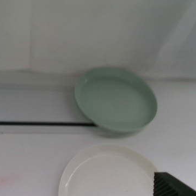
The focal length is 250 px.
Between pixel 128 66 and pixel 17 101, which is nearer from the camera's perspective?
pixel 17 101

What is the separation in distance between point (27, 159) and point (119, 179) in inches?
6.80

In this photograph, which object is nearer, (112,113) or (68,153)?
(68,153)

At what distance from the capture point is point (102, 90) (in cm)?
58.3

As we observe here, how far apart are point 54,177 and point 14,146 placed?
95 mm

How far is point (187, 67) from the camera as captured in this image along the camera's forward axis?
637 millimetres

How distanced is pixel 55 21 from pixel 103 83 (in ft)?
0.636

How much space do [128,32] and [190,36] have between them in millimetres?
143

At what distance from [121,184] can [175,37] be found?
330 mm

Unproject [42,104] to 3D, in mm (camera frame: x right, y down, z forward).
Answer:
(-120, 15, 528)

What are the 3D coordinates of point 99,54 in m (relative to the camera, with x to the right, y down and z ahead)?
(0.004, -0.100, 0.560)

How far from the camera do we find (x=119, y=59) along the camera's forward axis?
582 mm

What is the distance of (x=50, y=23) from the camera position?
47.4 centimetres

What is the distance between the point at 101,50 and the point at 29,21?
16.8cm

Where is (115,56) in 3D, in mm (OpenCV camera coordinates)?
(41, -95, 573)

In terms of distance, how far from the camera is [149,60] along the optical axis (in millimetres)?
596

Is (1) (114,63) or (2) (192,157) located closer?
(2) (192,157)

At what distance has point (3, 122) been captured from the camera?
0.482 metres

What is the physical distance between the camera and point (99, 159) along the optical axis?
0.466m

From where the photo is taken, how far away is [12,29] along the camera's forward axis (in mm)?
475

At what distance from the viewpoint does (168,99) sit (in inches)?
23.53
